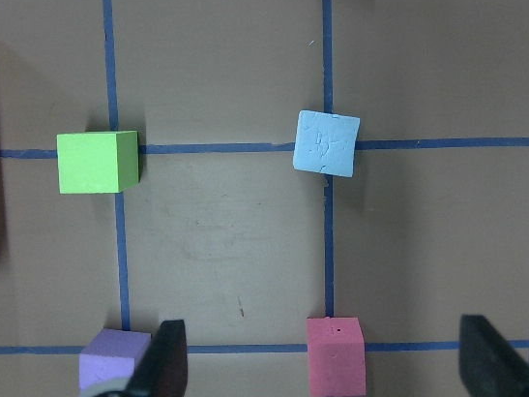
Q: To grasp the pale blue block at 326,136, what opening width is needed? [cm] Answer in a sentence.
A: My estimate is 5.7 cm.
